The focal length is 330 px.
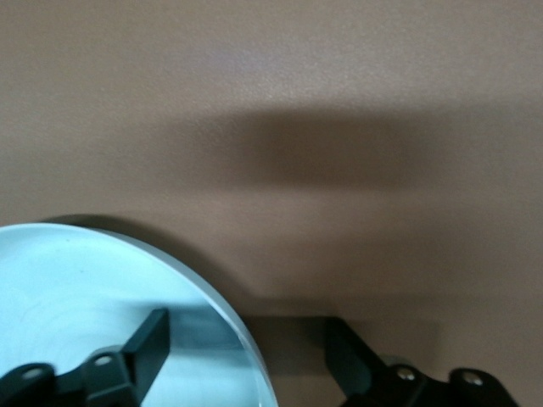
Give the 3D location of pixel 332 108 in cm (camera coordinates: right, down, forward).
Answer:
(2.1, -3.5, 11.9)

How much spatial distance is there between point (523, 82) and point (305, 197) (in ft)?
0.269

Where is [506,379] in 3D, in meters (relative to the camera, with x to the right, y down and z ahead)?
(0.095, 0.071, 0.132)

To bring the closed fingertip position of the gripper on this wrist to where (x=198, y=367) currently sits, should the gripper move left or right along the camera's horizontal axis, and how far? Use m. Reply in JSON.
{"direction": "left", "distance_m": 0.025}

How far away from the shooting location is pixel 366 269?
0.131 m

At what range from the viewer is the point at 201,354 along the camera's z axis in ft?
0.494

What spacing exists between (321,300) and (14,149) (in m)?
0.149

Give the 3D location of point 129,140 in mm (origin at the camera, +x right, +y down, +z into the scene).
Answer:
(-59, -26, 134)

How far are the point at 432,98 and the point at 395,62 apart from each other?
0.018 metres

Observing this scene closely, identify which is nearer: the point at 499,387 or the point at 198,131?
the point at 499,387

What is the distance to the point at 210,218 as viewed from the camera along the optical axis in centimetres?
13.6

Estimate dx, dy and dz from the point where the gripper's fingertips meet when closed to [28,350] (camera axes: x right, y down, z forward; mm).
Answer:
(-115, 15, 3)

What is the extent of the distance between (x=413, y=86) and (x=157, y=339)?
14.1cm

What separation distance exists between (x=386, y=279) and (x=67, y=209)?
0.463 feet

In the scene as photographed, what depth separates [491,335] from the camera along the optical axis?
0.129 meters

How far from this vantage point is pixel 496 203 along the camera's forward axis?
117mm

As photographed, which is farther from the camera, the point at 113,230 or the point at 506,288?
the point at 113,230

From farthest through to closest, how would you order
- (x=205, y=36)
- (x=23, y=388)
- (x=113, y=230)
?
(x=113, y=230)
(x=205, y=36)
(x=23, y=388)

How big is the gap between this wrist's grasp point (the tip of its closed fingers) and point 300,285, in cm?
4.4

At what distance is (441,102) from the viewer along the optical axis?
11.2 centimetres

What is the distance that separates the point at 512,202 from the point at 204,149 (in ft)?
0.378

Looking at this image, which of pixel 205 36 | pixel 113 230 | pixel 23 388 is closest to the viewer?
pixel 23 388

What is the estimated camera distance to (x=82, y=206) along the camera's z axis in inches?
5.69

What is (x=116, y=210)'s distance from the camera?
0.467ft

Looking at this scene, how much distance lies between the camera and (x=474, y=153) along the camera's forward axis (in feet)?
0.376

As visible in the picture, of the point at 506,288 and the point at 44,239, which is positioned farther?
the point at 44,239
